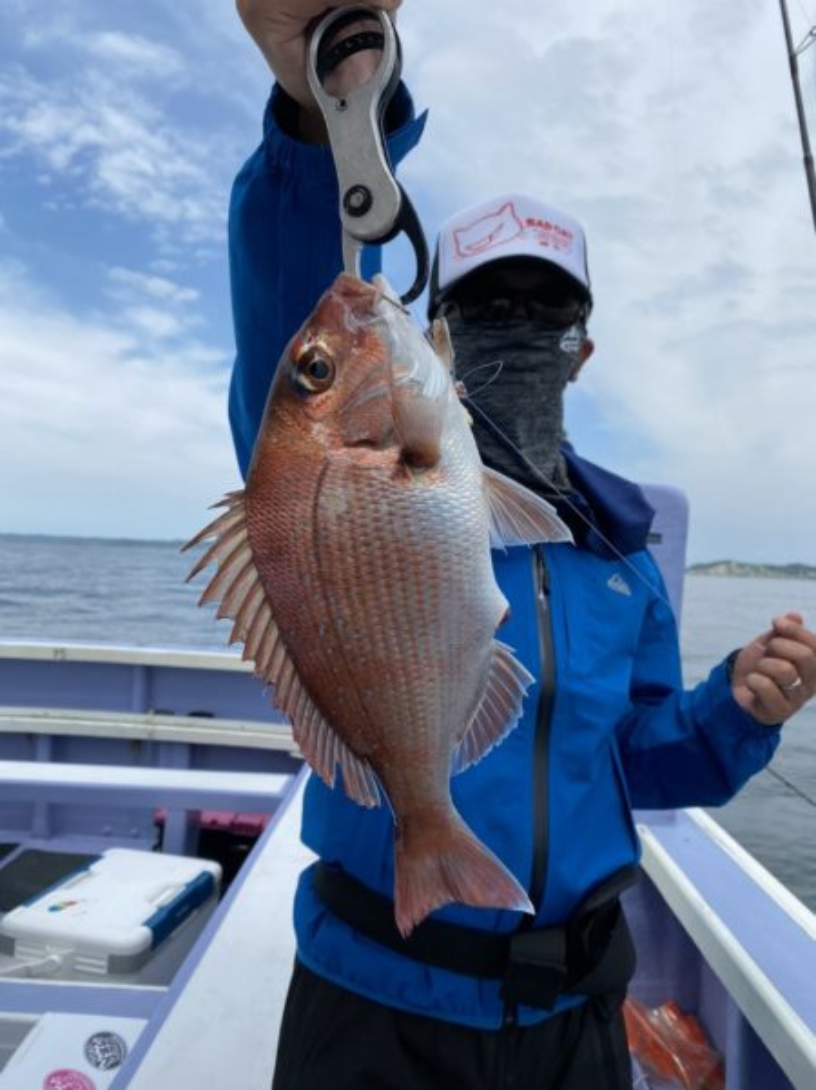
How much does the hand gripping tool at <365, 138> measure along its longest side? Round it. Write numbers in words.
twenty-five centimetres
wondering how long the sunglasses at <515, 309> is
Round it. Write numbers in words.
seventeen centimetres
